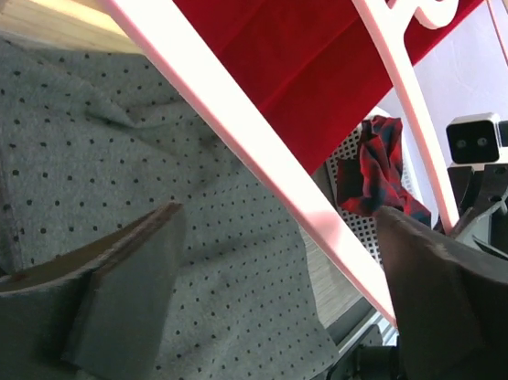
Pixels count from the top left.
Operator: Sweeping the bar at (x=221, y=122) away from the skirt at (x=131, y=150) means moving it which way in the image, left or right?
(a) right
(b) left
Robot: a
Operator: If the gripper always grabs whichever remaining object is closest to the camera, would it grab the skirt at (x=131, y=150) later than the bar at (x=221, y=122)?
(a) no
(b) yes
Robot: b
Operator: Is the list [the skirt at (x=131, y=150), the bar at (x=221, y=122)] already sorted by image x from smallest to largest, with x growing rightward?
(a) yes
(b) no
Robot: a
